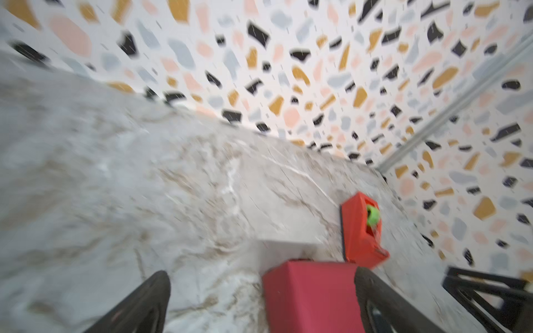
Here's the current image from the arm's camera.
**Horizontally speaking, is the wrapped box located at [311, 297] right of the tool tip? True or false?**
True

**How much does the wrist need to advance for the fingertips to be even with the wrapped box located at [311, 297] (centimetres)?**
7.4

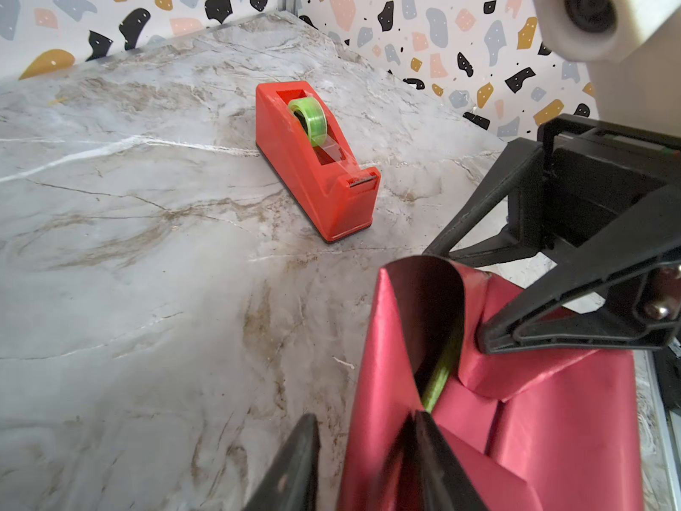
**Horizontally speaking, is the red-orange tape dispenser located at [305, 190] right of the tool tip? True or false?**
False

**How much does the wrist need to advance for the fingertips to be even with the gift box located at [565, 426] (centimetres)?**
2.7

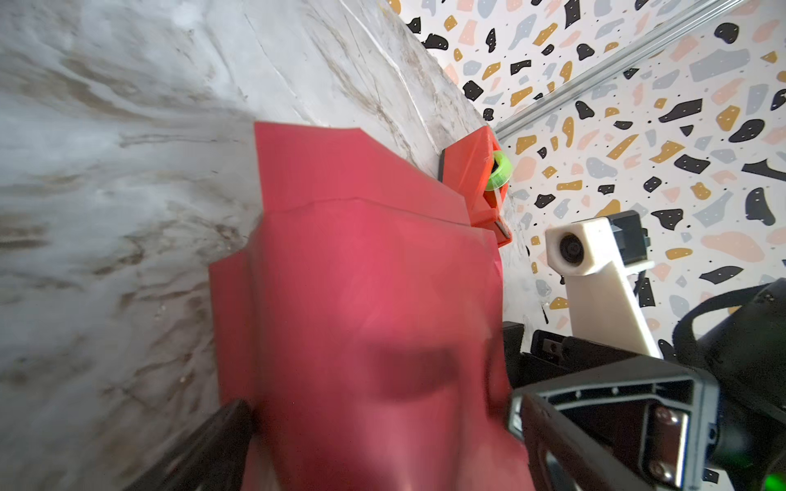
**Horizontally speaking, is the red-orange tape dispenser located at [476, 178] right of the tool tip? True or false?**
True

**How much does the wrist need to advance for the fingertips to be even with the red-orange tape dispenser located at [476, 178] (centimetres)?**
25.0

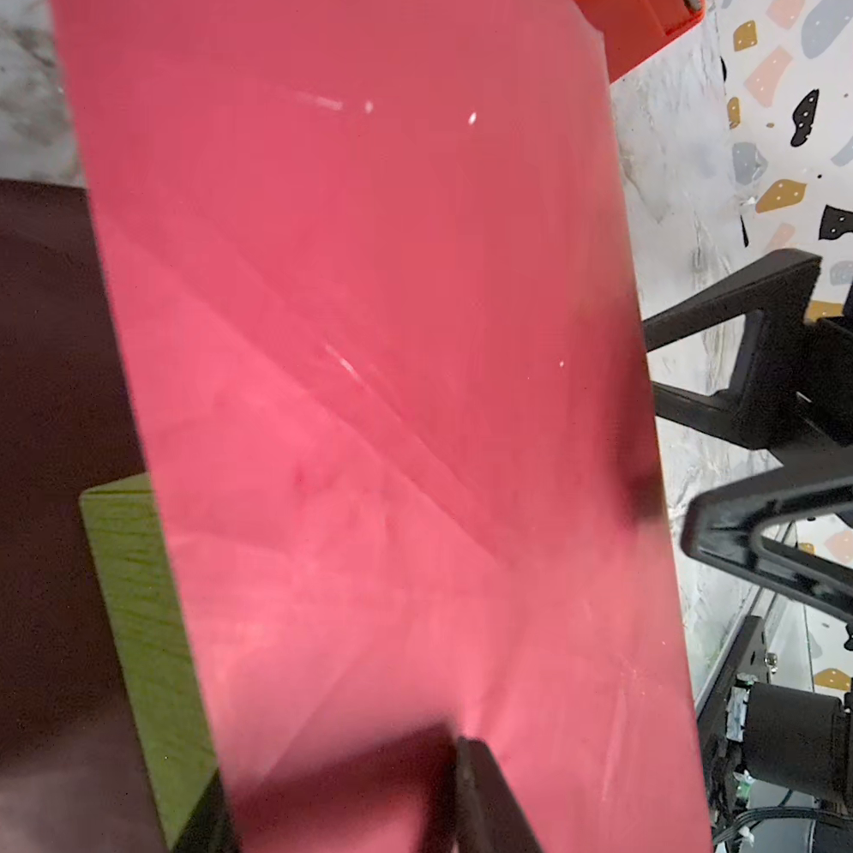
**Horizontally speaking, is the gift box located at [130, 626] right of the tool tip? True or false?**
False

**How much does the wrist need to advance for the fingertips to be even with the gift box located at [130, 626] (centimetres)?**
3.5

